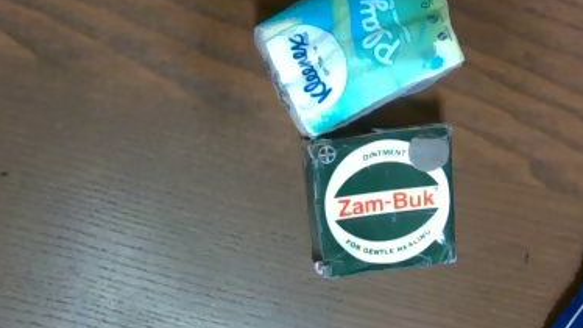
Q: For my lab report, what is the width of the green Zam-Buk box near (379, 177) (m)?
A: 0.063
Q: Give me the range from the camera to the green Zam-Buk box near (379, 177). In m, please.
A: 0.222
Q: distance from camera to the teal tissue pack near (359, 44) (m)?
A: 0.202
